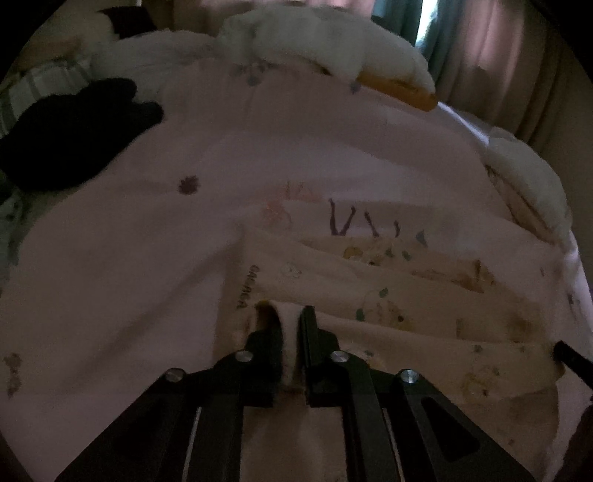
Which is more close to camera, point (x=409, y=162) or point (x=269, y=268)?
point (x=269, y=268)
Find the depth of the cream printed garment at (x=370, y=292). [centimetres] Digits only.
15.6
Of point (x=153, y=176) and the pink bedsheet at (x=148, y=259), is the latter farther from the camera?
No.
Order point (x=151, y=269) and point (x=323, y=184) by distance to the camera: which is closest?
point (x=151, y=269)
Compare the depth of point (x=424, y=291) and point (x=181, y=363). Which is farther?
point (x=424, y=291)
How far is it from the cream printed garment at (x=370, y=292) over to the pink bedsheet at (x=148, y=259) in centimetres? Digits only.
17.9
